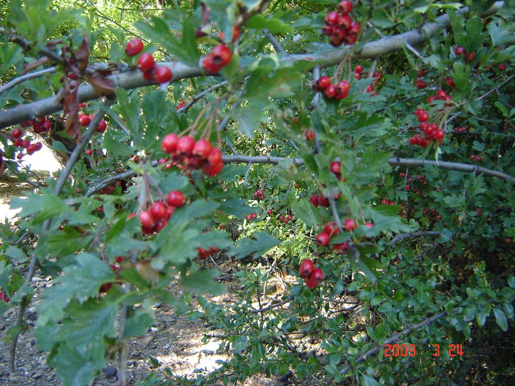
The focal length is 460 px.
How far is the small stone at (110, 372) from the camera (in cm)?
87.8
